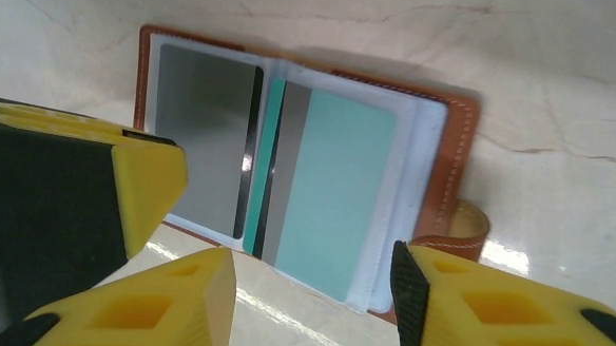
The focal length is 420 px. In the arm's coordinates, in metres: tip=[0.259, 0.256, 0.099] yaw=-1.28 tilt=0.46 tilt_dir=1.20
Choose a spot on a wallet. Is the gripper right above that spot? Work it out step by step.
Wallet: at (321, 164)
Where the gripper would land: (384, 168)
Offset right in the image: about -0.027 m
Offset up in the image: about -0.001 m
Image right, in the arm's axes = (cos(yaw), sin(yaw)) = (cos(-1.28), sin(-1.28)) = (0.287, -0.958)
Image up, in the arm's axes = (-sin(yaw), cos(yaw)) = (0.958, 0.287)
Move = offset right * image right + offset up * image up = -0.027 * (0.287, -0.958) + (-0.001) * (0.958, 0.287) = (-0.009, 0.026) m
Goal = tip + move = (0.259, 0.256) + (-0.009, 0.026) = (0.250, 0.282) m
Length of the move = sqrt((-0.009)^2 + 0.026^2) = 0.028 m
Lined up (within 0.02 m)? 0.028 >= 0.02, so no
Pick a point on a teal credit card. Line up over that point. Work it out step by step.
Teal credit card: at (332, 139)
Where the gripper would land: (384, 168)
Offset right in the image: about -0.021 m
Offset up in the image: about 0.009 m
Image right, in the arm's axes = (cos(yaw), sin(yaw)) = (cos(-1.28), sin(-1.28)) = (0.287, -0.958)
Image up, in the arm's axes = (-sin(yaw), cos(yaw)) = (0.958, 0.287)
Move = offset right * image right + offset up * image up = -0.021 * (0.287, -0.958) + 0.009 * (0.958, 0.287) = (0.003, 0.023) m
Goal = tip + move = (0.259, 0.256) + (0.003, 0.023) = (0.262, 0.279) m
Length of the move = sqrt(0.003^2 + 0.023^2) = 0.023 m
Lined up before moving (within 0.02 m)? 0.023 >= 0.02, so no
